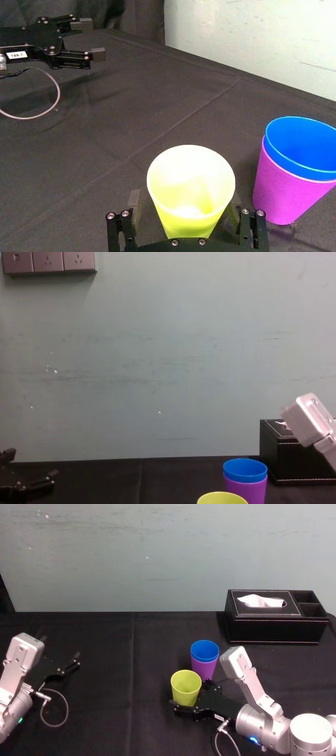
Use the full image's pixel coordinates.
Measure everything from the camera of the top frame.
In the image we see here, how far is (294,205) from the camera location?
0.17 metres

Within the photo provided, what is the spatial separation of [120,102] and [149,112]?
6.2 cm

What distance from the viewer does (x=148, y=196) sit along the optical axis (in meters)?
0.23

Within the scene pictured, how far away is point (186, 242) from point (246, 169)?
0.16 m

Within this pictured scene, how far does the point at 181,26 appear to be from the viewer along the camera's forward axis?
34.36 inches

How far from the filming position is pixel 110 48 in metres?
0.59

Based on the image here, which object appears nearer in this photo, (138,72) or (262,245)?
(262,245)

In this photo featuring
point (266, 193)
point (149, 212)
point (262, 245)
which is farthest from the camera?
point (149, 212)

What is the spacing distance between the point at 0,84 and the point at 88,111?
24.7 centimetres

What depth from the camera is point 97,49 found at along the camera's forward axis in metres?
0.29

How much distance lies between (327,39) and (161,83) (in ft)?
1.52

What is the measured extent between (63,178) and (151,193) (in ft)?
0.51

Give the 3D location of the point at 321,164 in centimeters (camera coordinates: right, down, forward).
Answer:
(13.4, 3.1, 18.1)

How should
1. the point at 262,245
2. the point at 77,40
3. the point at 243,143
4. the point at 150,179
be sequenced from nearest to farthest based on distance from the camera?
the point at 262,245 < the point at 150,179 < the point at 243,143 < the point at 77,40

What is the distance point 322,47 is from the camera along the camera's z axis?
0.55 meters

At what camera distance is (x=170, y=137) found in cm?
30.5

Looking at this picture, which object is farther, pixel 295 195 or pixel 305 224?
pixel 305 224

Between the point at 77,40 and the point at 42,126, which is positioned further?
the point at 77,40

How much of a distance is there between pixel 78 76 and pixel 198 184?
0.40 meters

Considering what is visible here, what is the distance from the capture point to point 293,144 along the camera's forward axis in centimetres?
19.9

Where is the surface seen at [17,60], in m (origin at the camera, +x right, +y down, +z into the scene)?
(-0.204, -0.092, 0.275)

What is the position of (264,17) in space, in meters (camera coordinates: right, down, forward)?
(0.288, -0.339, 0.621)

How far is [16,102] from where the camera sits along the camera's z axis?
1.265ft
